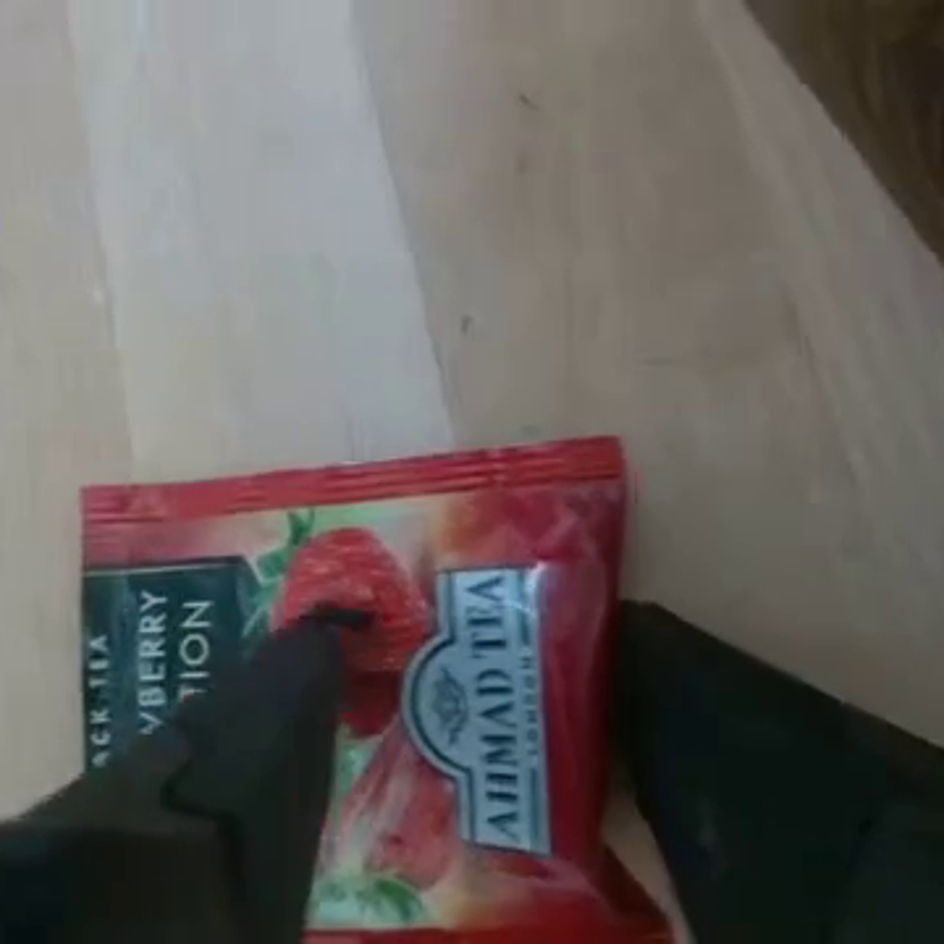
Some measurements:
gripper-frame in-plane fingertip move to the red strawberry tea sachet at pixel (462, 541) (centimeters; positive means right and up) = (-0.3, 2.0)
the red strawberry tea sachet at pixel (462, 541) distance from viewpoint (centimeters) = 8.6
